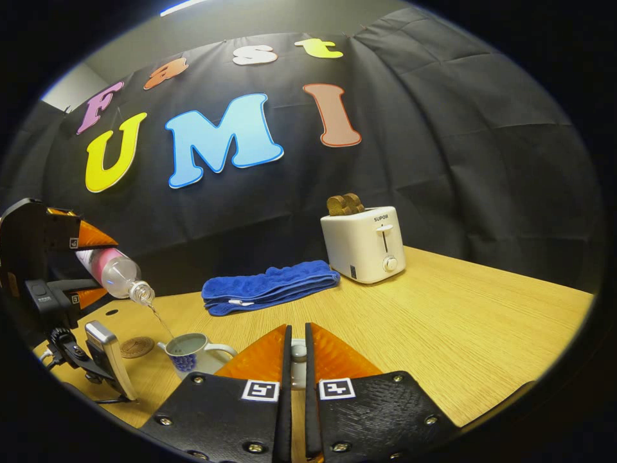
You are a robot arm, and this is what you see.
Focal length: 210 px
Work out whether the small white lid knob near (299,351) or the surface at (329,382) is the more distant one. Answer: small white lid knob near (299,351)
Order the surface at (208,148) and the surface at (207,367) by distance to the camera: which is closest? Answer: surface at (207,367)
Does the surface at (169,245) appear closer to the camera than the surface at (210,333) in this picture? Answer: No.
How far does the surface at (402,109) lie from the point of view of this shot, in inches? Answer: 24.5
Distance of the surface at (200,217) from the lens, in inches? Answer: 23.0
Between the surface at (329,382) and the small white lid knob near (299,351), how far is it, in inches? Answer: 1.6
